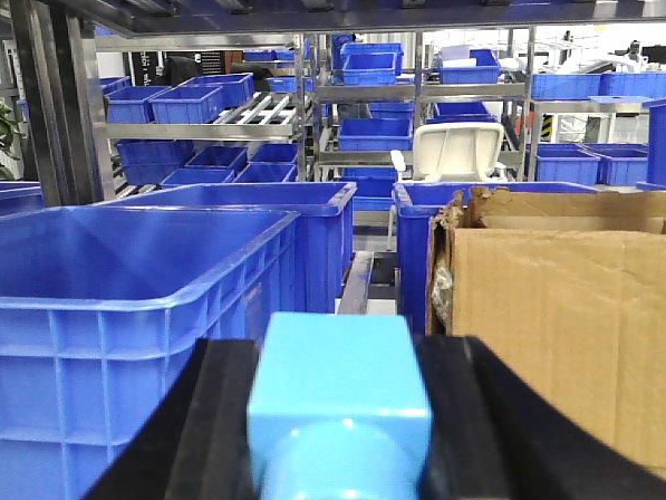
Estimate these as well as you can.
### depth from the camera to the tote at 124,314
29.2 centimetres

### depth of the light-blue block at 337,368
10.0 centimetres

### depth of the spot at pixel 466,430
9.1 centimetres

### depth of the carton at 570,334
37.7 centimetres

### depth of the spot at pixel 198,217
70.2 centimetres

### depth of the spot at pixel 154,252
71.8 centimetres

